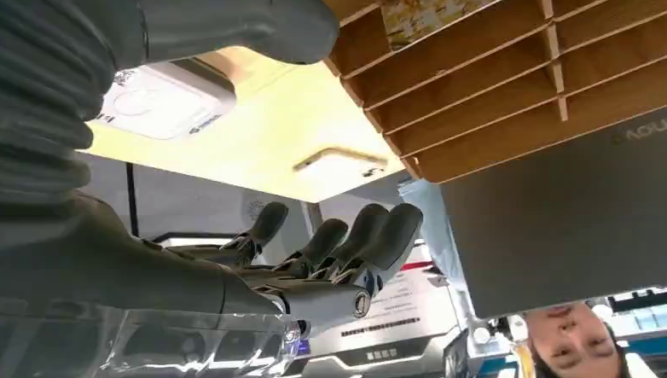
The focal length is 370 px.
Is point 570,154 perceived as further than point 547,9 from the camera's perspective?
Yes

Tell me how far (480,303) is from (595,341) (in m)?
0.55

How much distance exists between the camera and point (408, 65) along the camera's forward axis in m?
0.21

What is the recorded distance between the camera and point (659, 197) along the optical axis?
272 mm

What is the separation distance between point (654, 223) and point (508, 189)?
10.4 centimetres

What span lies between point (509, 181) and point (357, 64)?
0.21 meters

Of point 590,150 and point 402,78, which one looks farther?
point 590,150

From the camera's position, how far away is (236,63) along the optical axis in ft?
1.00

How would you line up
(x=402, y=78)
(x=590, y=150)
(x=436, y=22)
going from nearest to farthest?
(x=436, y=22), (x=402, y=78), (x=590, y=150)

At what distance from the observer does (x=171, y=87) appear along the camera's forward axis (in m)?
0.27

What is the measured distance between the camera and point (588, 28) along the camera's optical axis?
0.608 feet

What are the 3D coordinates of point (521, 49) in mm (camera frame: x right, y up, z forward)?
(105, 78, 203)

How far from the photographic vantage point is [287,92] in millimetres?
360

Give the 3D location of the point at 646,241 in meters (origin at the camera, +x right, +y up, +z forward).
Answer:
(0.233, -0.039, 0.267)

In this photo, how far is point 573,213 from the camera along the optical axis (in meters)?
0.30

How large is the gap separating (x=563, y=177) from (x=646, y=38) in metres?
0.14

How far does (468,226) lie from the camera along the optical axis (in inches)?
13.14

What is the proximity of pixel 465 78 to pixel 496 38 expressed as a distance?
0.03 m

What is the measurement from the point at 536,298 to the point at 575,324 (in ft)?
1.73

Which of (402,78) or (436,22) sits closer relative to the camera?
(436,22)

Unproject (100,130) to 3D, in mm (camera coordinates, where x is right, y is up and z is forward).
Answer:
(-215, 53, 341)

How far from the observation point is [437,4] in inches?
5.76

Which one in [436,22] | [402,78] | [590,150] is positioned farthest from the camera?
[590,150]
